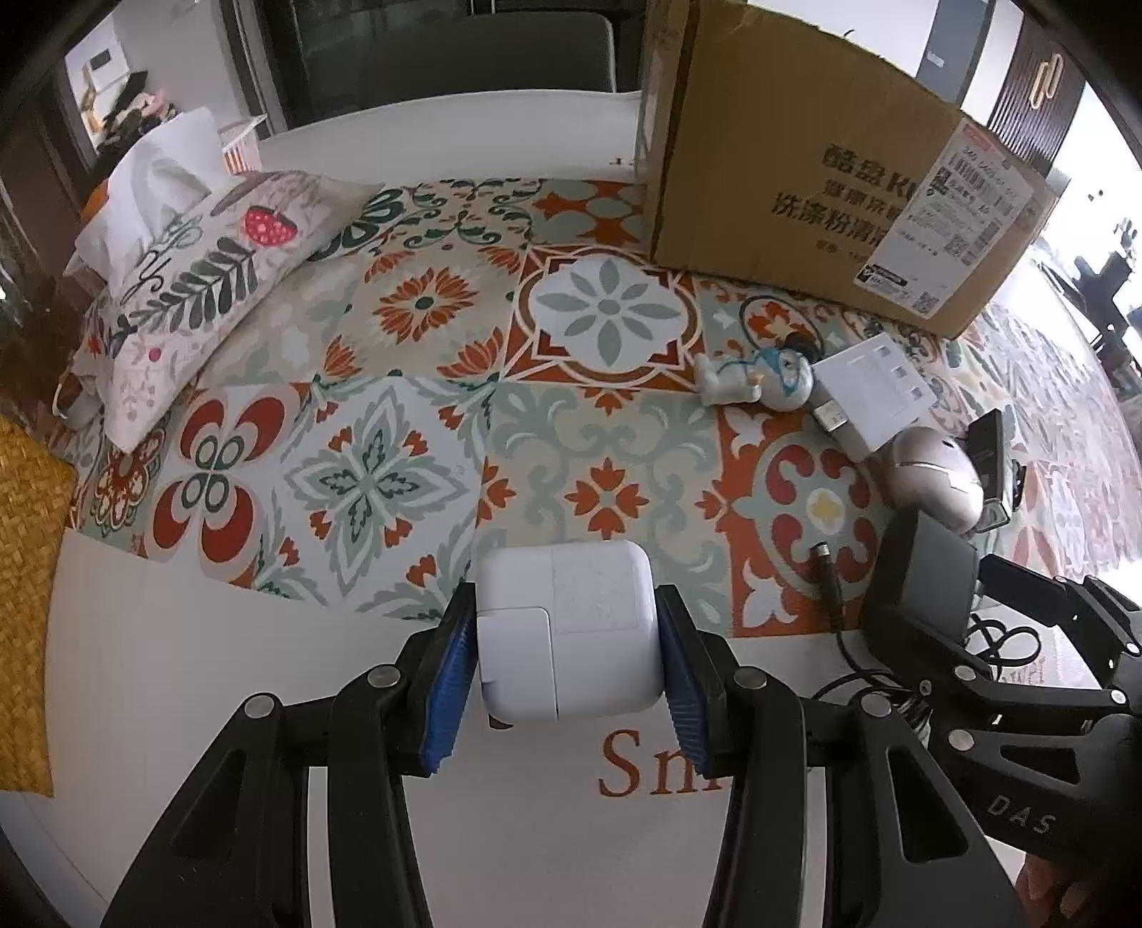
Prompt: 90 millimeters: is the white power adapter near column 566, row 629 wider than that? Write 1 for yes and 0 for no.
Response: 0

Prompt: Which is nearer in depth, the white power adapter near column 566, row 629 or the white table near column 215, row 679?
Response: The white power adapter is closest.

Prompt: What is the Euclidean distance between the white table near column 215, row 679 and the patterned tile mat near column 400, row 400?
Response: About 14.8 centimeters apart.

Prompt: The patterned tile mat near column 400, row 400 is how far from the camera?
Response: Approximately 17.7 centimeters.

